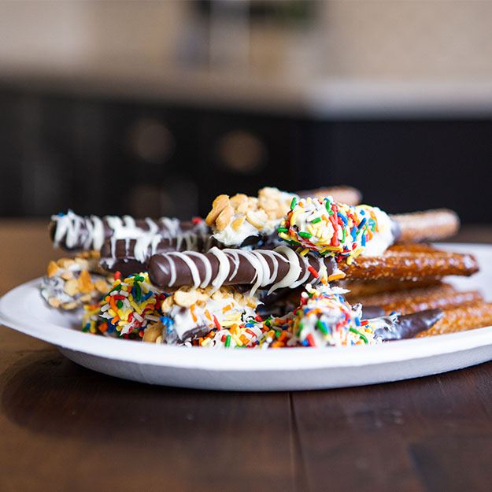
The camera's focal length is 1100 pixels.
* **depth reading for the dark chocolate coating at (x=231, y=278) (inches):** 19
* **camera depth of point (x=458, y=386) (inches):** 19
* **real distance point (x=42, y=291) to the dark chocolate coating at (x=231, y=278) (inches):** 6
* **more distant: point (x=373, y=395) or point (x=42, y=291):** point (x=42, y=291)
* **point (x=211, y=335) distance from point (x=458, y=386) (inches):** 4
